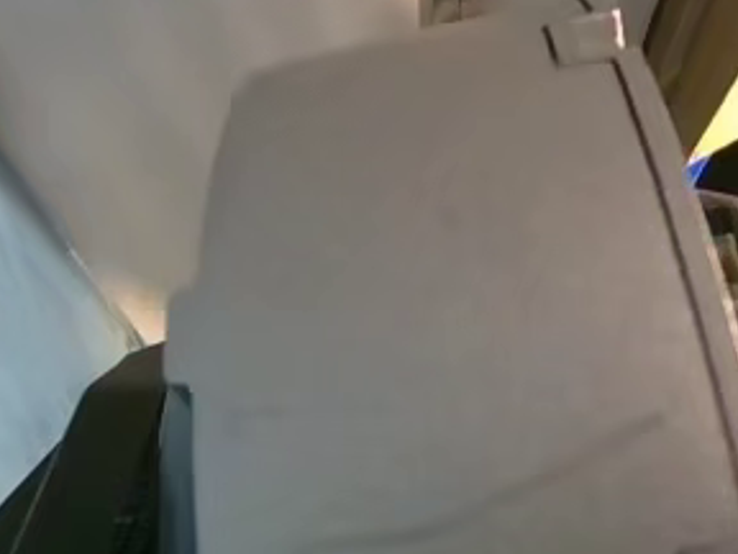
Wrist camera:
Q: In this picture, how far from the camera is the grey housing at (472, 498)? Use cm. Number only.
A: 6.3
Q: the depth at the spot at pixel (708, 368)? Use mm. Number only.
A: 64
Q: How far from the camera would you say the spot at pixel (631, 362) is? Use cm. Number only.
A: 6.5
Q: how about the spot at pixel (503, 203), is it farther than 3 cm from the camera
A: yep
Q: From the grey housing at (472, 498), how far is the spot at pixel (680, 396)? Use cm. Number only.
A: 1.5
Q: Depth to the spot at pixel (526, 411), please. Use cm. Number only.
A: 6.4
